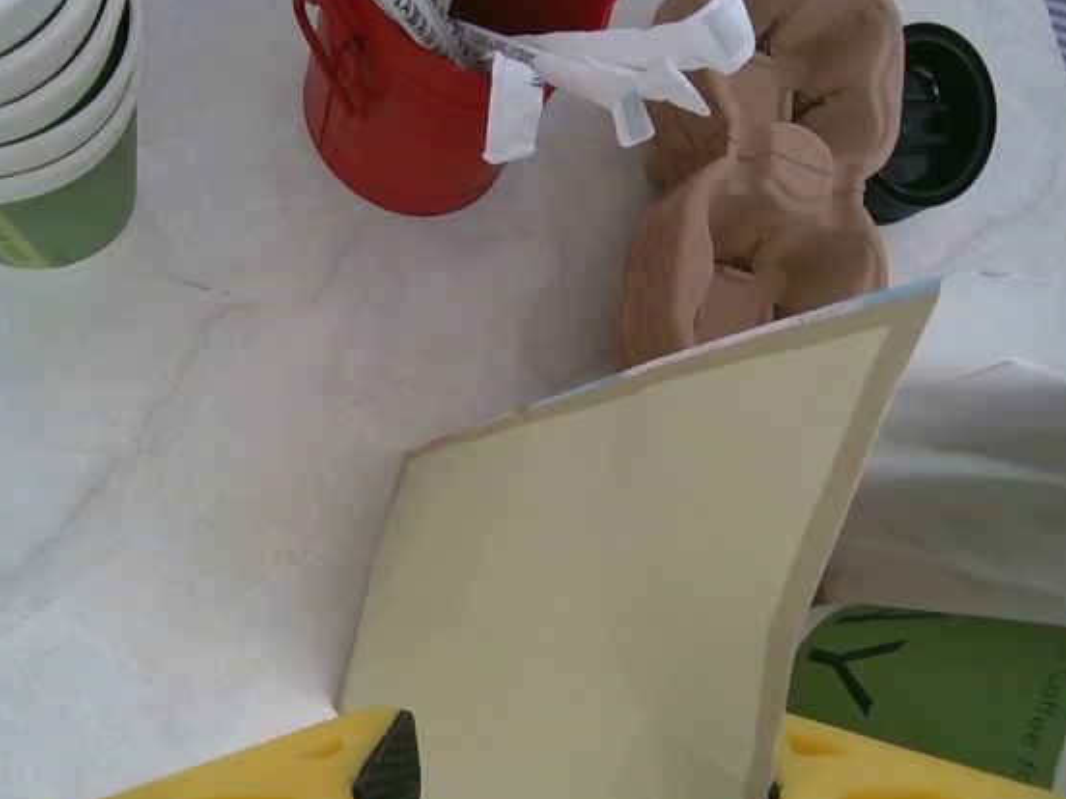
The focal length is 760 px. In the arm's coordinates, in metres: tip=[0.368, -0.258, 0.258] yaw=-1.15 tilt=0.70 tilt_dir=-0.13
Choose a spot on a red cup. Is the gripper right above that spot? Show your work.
Red cup: pixel (396, 114)
Going straight down, the gripper lands at: (323, 615)
Gap right in the picture ≈ 0.008 m
Gap up in the picture ≈ 0.172 m
Picture right, in the arm's axes = (cos(yaw), sin(yaw)) = (cos(-1.15), sin(-1.15)) = (0.408, -0.913)
Picture up, in the arm's axes = (-sin(yaw), cos(yaw)) = (0.913, 0.408)
Move = gap right * picture right + gap up * picture up = 0.008 * (0.408, -0.913) + 0.172 * (0.913, 0.408) = (0.160, 0.063) m
Goal = tip + move = (0.368, -0.258) + (0.160, 0.063) = (0.528, -0.195) m
Distance to move = sqrt(0.160^2 + 0.063^2) = 0.172 m
Lined up (within 0.02 m)? 0.172 >= 0.02, so no
